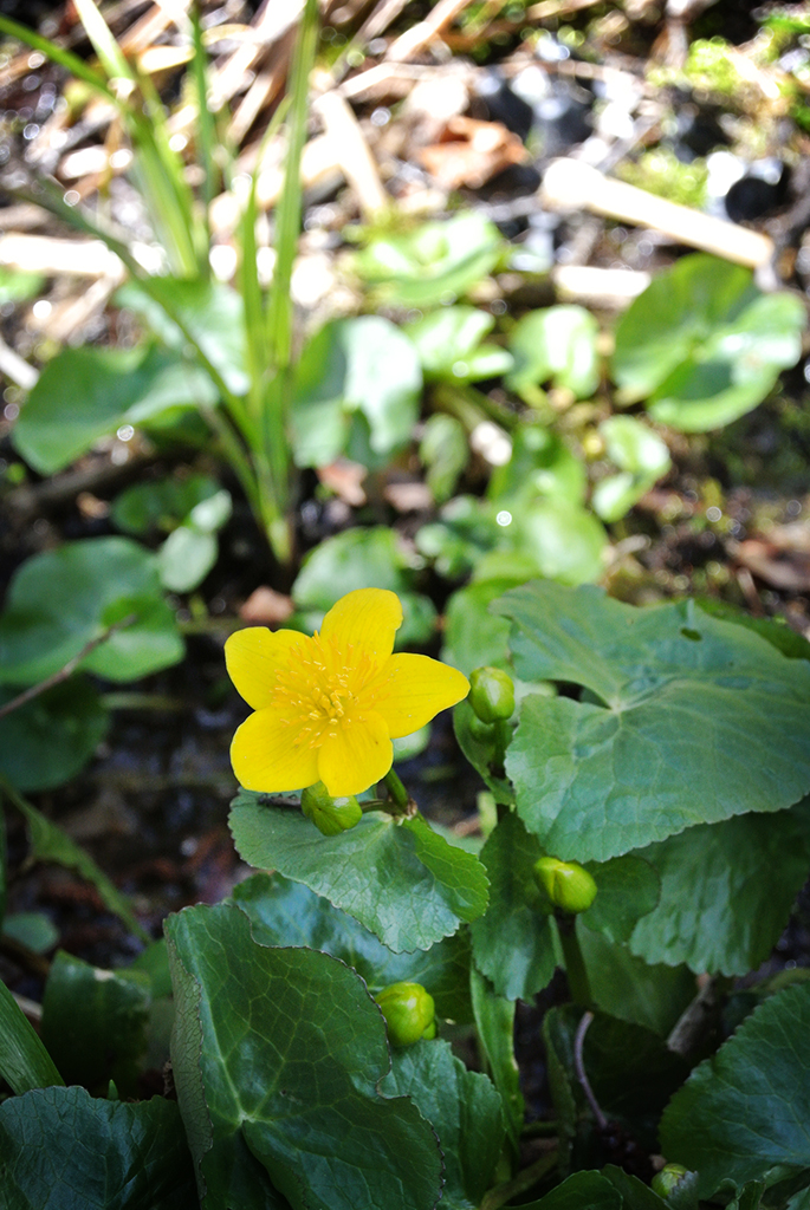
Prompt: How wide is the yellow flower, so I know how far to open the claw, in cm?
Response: about 3.4 centimetres

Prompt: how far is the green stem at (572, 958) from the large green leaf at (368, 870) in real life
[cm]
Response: about 4.6 centimetres

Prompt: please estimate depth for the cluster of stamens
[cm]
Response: about 17.8 centimetres

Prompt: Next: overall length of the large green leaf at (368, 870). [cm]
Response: about 4.1 centimetres

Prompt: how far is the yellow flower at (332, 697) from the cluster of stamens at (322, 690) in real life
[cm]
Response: about 0.3 centimetres

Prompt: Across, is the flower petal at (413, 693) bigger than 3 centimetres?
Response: no

